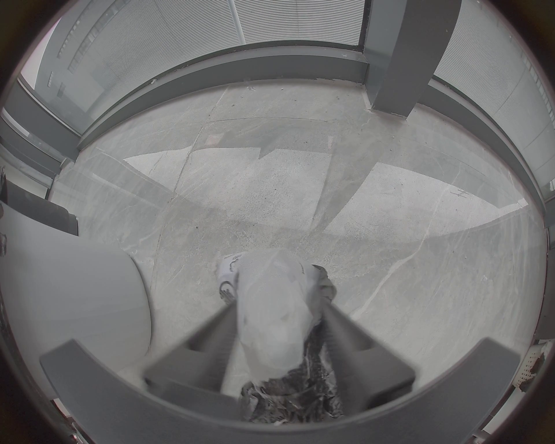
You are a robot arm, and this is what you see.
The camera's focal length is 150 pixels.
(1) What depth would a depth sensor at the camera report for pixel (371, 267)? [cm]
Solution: 13.3 centimeters.
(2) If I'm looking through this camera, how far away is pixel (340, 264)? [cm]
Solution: 13.8 centimeters.
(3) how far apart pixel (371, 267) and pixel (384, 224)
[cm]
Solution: 4.8 centimeters.
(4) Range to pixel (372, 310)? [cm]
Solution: 12.2 centimeters.
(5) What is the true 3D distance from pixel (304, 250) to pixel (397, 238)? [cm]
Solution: 10.4 centimeters.
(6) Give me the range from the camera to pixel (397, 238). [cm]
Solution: 13.5 centimeters.
